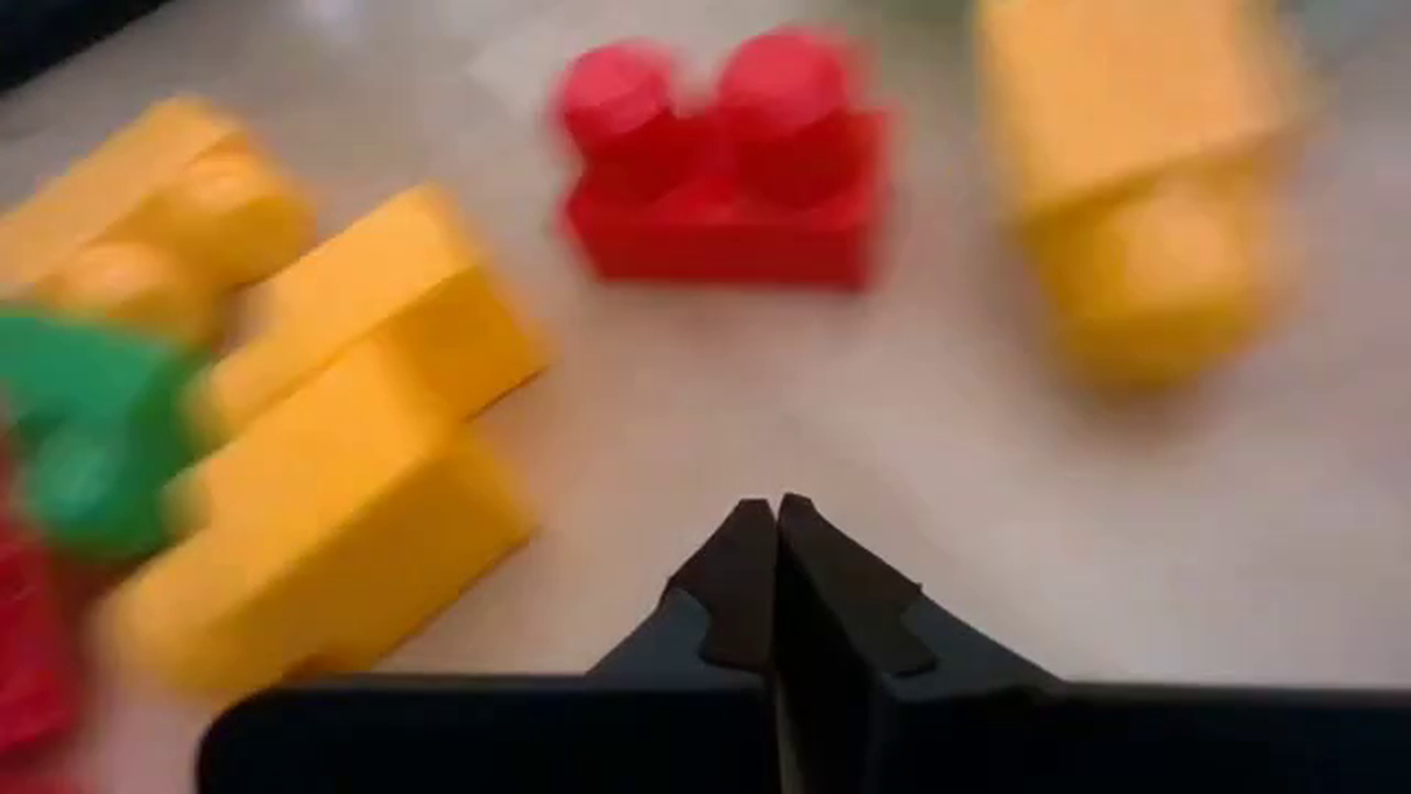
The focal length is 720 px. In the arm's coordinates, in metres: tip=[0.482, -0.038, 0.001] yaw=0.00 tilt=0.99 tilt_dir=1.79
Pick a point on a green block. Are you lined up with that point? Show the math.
Green block: pixel (95, 382)
Going straight down, the gripper lands at: (789, 542)
Error right in the image ≈ -0.124 m
Error up in the image ≈ 0.033 m
Image right, in the arm's axes = (cos(yaw), sin(yaw)) = (cos(0.00), sin(0.00)) = (1.000, 0.000)
Image up, in the arm's axes = (-sin(yaw), cos(yaw)) = (0.000, 1.000)
Move = error right × image right + error up × image up = -0.124 × (1.000, 0.000) + 0.033 × (0.000, 1.000) = (-0.124, 0.033) m
Target = tip + move = (0.482, -0.038) + (-0.124, 0.033) = (0.358, -0.005) m
Length of the move = √((-0.124)² + 0.033²) = 0.128 m
Lined up (within 0.02 m)? 0.128 ≥ 0.02, so no
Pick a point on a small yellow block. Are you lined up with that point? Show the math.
Small yellow block: pixel (179, 190)
Going straight down, the gripper lands at: (789, 542)
Error right in the image ≈ -0.135 m
Error up in the image ≈ 0.092 m
Image right, in the arm's axes = (cos(yaw), sin(yaw)) = (cos(0.00), sin(0.00)) = (1.000, 0.000)
Image up, in the arm's axes = (-sin(yaw), cos(yaw)) = (0.000, 1.000)
Move = error right × image right + error up × image up = -0.135 × (1.000, 0.000) + 0.092 × (0.000, 1.000) = (-0.135, 0.092) m
Target = tip + move = (0.482, -0.038) + (-0.135, 0.092) = (0.347, 0.054) m
Length of the move = √((-0.135)² + 0.092²) = 0.163 m
Lined up (within 0.02 m)? 0.163 ≥ 0.02, so no
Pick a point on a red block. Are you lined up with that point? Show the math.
Red block: pixel (728, 190)
Going straight down, the gripper lands at: (789, 542)
Error right in the image ≈ -0.002 m
Error up in the image ≈ 0.060 m
Image right, in the arm's axes = (cos(yaw), sin(yaw)) = (cos(0.00), sin(0.00)) = (1.000, 0.000)
Image up, in the arm's axes = (-sin(yaw), cos(yaw)) = (0.000, 1.000)
Move = error right × image right + error up × image up = -0.002 × (1.000, 0.000) + 0.060 × (0.000, 1.000) = (-0.002, 0.060) m
Target = tip + move = (0.482, -0.038) + (-0.002, 0.060) = (0.480, 0.022) m
Length of the move = √((-0.002)² + 0.060²) = 0.060 m
Lined up (within 0.02 m)? 0.060 ≥ 0.02, so no
